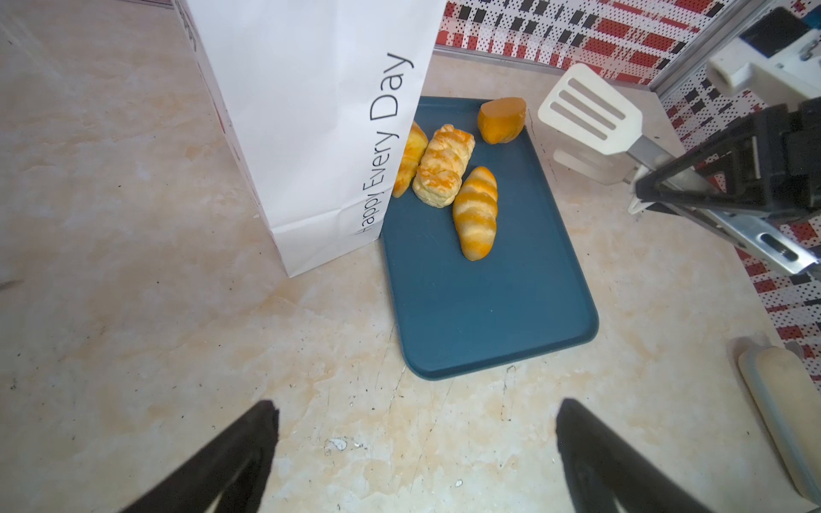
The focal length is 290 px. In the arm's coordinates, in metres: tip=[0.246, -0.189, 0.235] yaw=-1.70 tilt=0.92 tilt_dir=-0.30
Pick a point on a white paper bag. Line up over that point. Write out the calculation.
White paper bag: at (312, 72)
Where the gripper would land: (363, 405)
Offset right in the picture: about -0.051 m
Offset up in the picture: about 0.136 m
Picture right, in the arm's axes = (cos(yaw), sin(yaw)) = (cos(-1.70), sin(-1.70)) = (-0.129, -0.992)
Picture up, in the arm's axes = (-sin(yaw), cos(yaw)) = (0.992, -0.129)
Move = offset right * picture right + offset up * picture up = -0.051 * (-0.129, -0.992) + 0.136 * (0.992, -0.129) = (0.141, 0.033) m
Target = tip + move = (0.246, -0.189) + (0.141, 0.033) = (0.387, -0.156) m
Distance to move = sqrt(0.141^2 + 0.033^2) = 0.145 m
Lined up before the move (within 0.02 m)? 0.145 >= 0.02, so no
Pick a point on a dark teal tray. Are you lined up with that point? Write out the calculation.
Dark teal tray: at (503, 308)
Where the gripper would land: (363, 405)
Offset right in the picture: about 0.165 m
Offset up in the picture: about 0.101 m
Picture right, in the arm's axes = (cos(yaw), sin(yaw)) = (cos(-1.70), sin(-1.70)) = (-0.129, -0.992)
Picture up, in the arm's axes = (-sin(yaw), cos(yaw)) = (0.992, -0.129)
Move = offset right * picture right + offset up * picture up = 0.165 * (-0.129, -0.992) + 0.101 * (0.992, -0.129) = (0.079, -0.177) m
Target = tip + move = (0.246, -0.189) + (0.079, -0.177) = (0.325, -0.366) m
Distance to move = sqrt(0.079^2 + (-0.177)^2) = 0.194 m
Lined up (within 0.02 m)? 0.194 >= 0.02, so no
